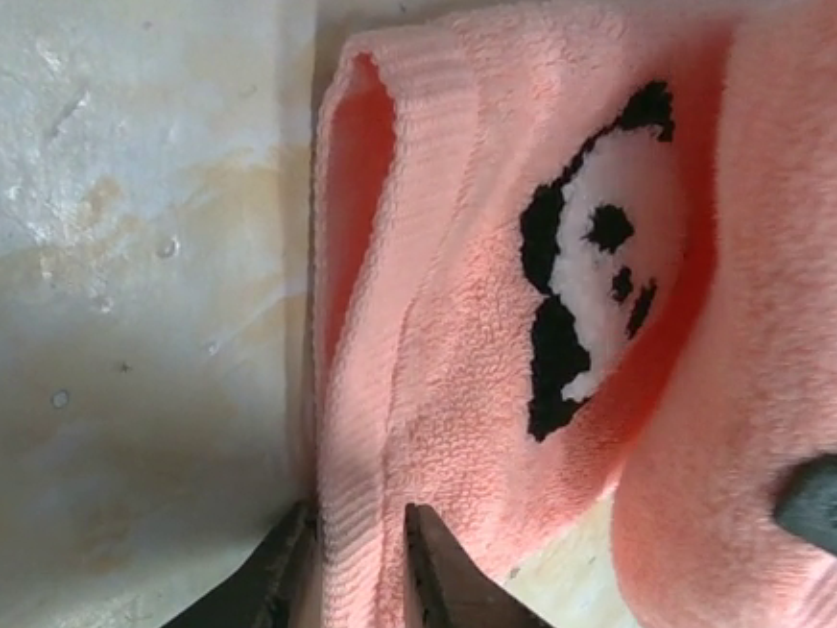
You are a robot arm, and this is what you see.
is it lined up with the panda within 3.9 cm or not
True or false? false
How far must the fingertips go to be at the pink towel at (x=670, y=196)? My estimate: 9.3 cm.
Approach-axis distance from fingertips to the panda, please. Approximately 4.7 cm.
